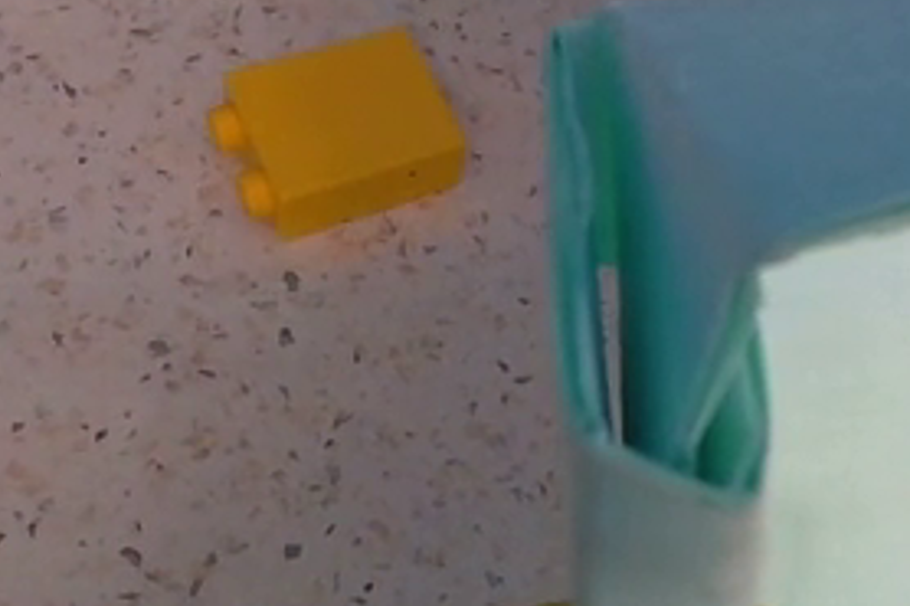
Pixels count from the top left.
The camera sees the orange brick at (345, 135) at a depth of 0.245 m.
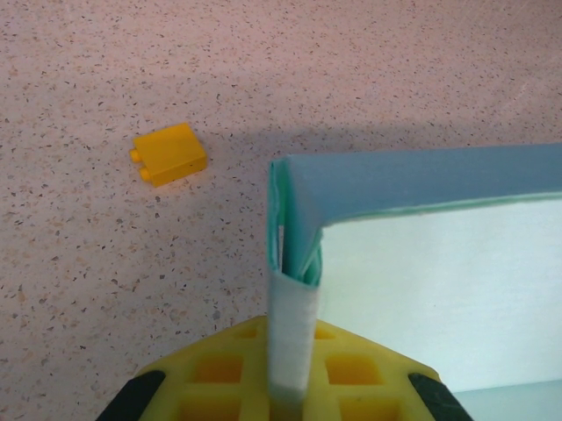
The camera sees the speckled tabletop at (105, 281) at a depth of 0.192 m.
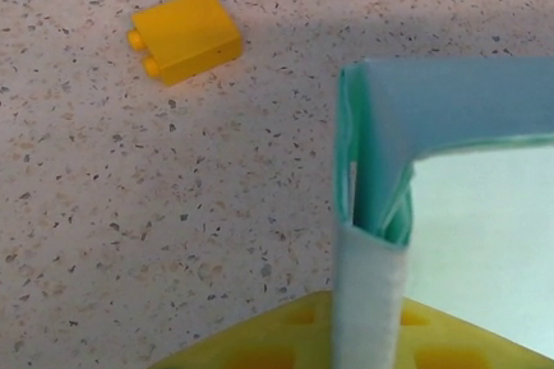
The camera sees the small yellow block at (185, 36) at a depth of 0.216 m.
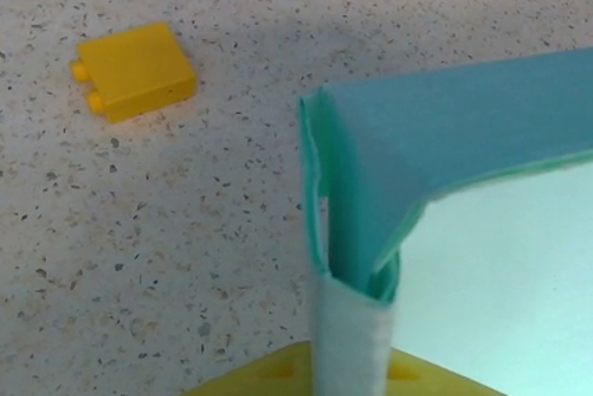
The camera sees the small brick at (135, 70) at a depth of 0.219 m.
